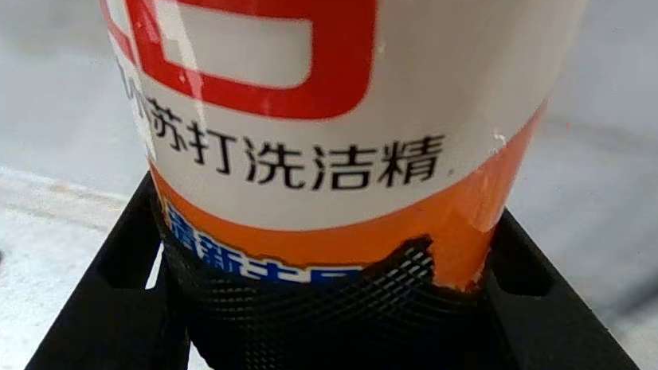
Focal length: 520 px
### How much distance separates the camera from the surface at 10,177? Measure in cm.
50.4 centimeters

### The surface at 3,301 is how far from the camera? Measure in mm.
461 millimeters

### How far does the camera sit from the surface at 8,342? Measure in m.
0.443 meters

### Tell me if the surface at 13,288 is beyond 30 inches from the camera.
no

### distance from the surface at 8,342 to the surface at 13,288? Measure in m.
0.053 meters

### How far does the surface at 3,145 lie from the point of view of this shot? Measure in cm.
46.8 centimeters

